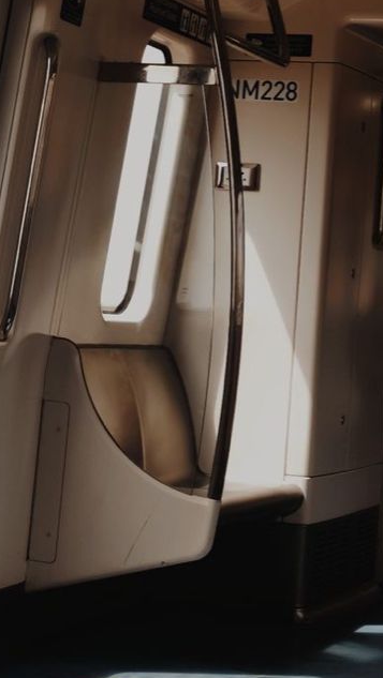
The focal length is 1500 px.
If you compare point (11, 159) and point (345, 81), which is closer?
point (11, 159)

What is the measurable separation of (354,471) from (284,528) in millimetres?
766

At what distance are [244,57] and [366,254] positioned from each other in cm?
129

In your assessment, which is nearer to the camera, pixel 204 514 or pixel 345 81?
pixel 204 514

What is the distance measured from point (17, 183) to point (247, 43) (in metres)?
1.23

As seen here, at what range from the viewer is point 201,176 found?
5.99 metres

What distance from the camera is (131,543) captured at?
20.3 ft

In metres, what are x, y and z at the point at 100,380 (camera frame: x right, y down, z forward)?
(-0.38, 0.17, 6.30)

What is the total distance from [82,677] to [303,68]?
3075mm

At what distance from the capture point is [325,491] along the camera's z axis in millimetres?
7391

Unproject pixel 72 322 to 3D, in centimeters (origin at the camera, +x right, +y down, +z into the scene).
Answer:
(-51, -7, 637)

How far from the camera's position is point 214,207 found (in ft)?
19.7

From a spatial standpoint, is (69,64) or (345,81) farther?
(345,81)

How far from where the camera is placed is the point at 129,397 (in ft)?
20.6

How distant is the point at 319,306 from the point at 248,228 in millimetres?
520

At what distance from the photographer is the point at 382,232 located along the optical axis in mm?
8026

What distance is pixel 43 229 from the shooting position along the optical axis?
613 centimetres

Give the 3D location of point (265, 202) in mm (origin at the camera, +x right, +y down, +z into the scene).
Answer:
(360, -663, 7269)

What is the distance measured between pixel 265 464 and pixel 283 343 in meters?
0.59

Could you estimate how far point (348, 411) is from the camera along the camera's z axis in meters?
7.70

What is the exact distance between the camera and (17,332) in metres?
6.06
